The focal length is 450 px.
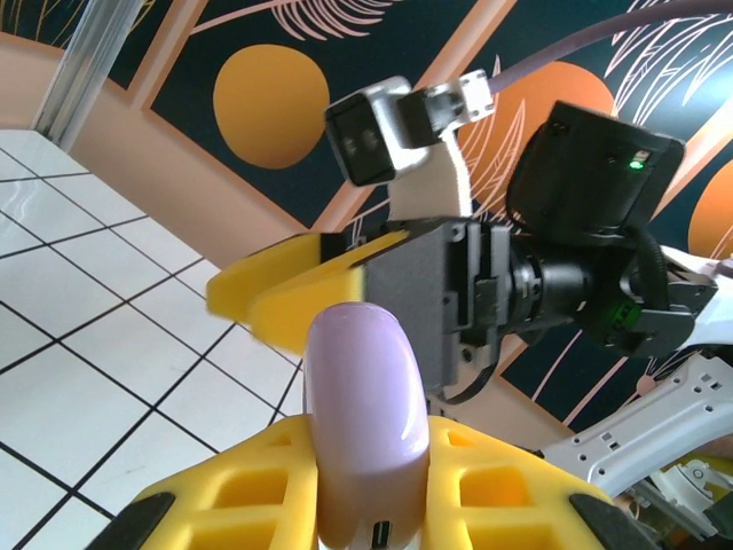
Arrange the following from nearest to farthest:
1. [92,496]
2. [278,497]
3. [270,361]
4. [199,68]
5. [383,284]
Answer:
[278,497]
[383,284]
[92,496]
[270,361]
[199,68]

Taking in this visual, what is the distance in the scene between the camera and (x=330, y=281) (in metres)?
0.142

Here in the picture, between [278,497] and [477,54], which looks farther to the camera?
[477,54]

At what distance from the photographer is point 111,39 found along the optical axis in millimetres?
655

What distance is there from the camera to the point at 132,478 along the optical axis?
334 millimetres

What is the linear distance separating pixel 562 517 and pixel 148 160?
0.782 m

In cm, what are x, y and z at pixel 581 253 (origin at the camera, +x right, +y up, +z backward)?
(12.2, 1.3, -25.4)

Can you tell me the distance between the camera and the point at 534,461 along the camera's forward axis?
0.233ft

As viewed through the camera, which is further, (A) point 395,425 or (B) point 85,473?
(B) point 85,473

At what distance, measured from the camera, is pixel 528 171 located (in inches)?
9.27

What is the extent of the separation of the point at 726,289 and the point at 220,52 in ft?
2.200

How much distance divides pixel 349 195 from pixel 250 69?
9.21 inches

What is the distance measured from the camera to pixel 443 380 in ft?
0.549

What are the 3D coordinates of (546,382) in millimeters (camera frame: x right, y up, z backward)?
(300, -172, -742)

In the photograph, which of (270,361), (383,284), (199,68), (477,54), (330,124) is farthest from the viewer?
(199,68)

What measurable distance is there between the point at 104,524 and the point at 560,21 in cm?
73.3

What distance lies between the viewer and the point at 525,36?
0.610 metres

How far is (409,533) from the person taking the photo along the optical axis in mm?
73

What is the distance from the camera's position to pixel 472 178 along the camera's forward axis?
0.672 meters

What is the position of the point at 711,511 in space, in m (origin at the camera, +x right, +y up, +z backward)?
(0.913, -0.614, -1.181)

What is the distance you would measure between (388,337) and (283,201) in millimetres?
656

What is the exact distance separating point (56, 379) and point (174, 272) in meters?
0.244

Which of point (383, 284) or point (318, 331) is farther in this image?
point (383, 284)
